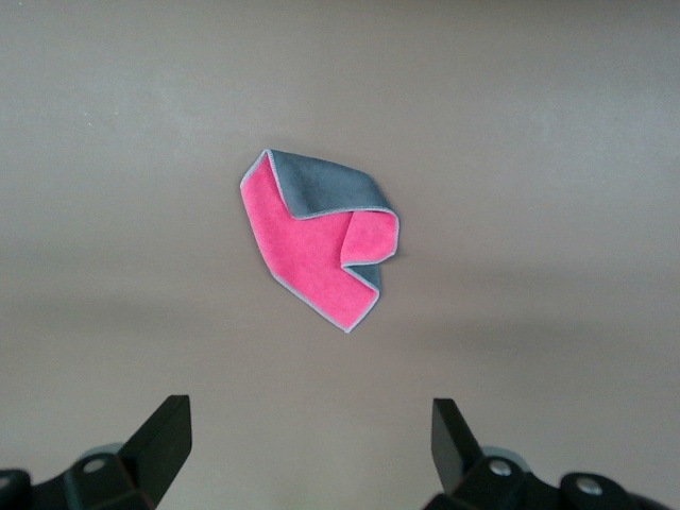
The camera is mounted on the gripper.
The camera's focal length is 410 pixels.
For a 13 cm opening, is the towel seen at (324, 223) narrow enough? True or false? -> False.
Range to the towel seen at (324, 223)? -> Around 556 mm.
